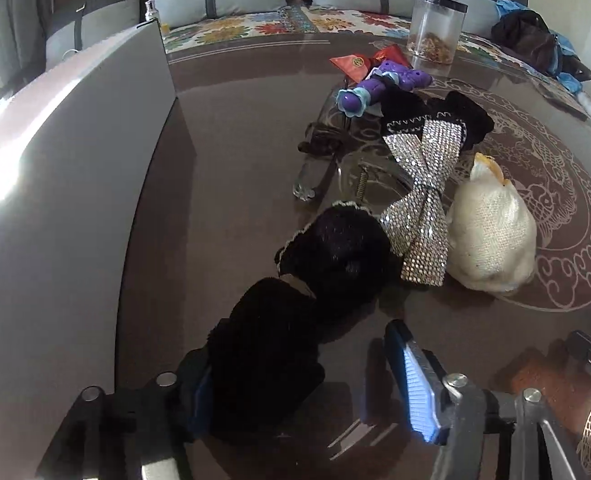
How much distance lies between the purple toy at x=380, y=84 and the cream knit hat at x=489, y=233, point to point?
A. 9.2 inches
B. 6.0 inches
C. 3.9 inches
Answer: B
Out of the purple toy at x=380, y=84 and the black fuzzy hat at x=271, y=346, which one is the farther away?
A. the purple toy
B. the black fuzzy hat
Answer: A
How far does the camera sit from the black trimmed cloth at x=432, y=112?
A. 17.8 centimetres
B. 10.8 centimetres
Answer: A
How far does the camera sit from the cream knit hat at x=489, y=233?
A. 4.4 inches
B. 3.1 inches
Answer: A
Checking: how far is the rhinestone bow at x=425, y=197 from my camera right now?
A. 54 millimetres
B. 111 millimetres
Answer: B
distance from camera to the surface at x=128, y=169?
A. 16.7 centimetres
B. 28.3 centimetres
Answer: A
